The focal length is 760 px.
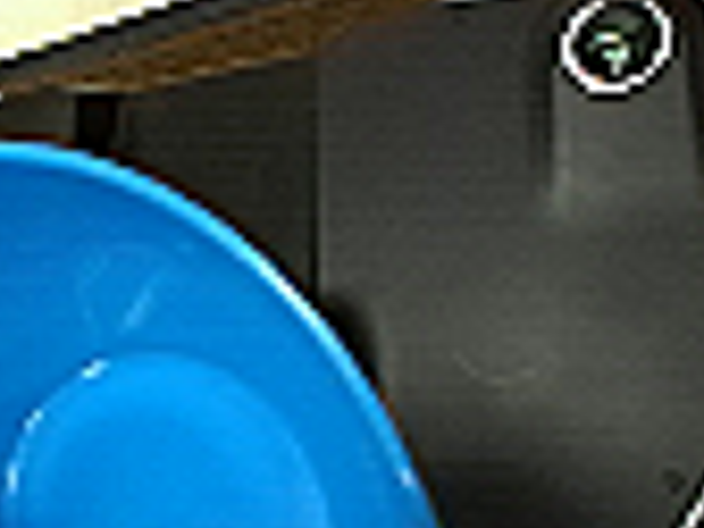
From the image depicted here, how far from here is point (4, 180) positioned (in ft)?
0.444

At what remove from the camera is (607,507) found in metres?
0.376

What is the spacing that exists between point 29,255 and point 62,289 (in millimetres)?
12

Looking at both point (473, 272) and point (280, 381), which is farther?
point (473, 272)

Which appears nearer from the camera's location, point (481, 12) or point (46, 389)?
point (46, 389)

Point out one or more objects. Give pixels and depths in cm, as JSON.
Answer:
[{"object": "bright blue bowl", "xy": [29, 440], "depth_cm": 18.9}]

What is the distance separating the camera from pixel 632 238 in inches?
16.11

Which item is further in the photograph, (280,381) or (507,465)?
(507,465)

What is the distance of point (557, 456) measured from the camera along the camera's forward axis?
39.1 cm

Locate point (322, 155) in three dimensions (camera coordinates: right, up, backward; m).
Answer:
(-0.019, 0.068, -0.479)

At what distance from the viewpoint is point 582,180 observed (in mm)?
425

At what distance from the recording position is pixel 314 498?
0.159 meters

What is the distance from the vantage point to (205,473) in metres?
0.171

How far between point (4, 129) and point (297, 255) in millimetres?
275

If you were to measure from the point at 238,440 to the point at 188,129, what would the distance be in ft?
1.453

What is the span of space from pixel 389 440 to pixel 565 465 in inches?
11.83

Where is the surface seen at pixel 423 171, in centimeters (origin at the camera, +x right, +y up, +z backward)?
(4.1, 5.4, -45.7)

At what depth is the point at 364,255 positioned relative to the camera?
45.5 centimetres
